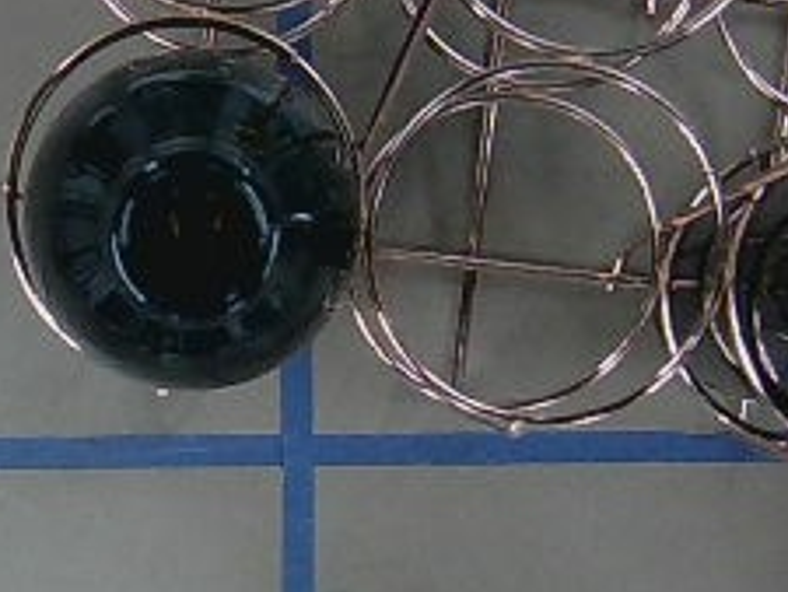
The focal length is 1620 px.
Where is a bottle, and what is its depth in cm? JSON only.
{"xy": [194, 190], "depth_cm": 24.0}
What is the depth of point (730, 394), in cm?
48.2
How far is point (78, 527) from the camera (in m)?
0.502
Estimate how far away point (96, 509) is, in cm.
50.2
